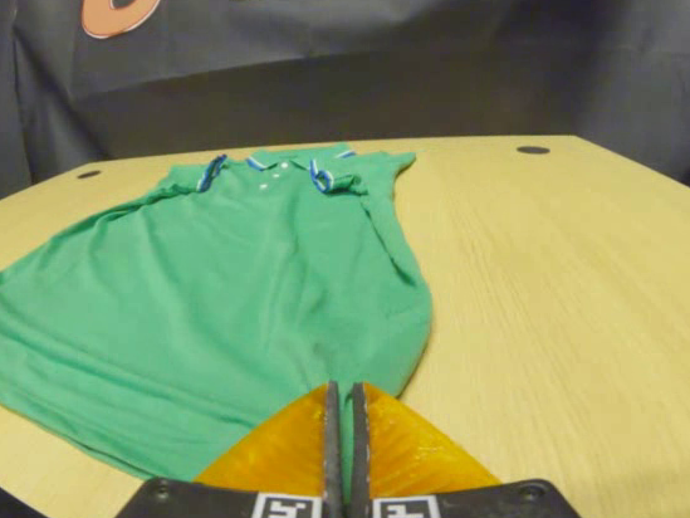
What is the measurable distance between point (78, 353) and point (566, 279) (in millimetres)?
324

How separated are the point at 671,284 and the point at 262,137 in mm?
742

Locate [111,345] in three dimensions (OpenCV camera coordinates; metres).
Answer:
(-0.148, 0.066, 0.220)

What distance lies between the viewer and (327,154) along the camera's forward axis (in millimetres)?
611

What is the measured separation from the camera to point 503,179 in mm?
453

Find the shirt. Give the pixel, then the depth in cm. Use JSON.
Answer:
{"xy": [224, 291], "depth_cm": 27.7}

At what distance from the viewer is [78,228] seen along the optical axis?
0.393 meters

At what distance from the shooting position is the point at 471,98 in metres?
0.649

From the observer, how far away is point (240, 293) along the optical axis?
272 millimetres

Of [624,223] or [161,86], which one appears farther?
[161,86]

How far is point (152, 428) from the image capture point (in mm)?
164

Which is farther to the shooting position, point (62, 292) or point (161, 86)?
point (161, 86)

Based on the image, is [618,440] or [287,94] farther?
[287,94]

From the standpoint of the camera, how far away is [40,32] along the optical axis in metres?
0.655

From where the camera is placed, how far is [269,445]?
10.5 centimetres

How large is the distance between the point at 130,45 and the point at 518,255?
893mm

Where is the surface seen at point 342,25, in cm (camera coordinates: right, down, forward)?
(-0.7, -46.3, 59.7)

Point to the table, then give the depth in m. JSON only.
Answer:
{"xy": [613, 278], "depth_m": 0.235}

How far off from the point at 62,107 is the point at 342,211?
0.895 m
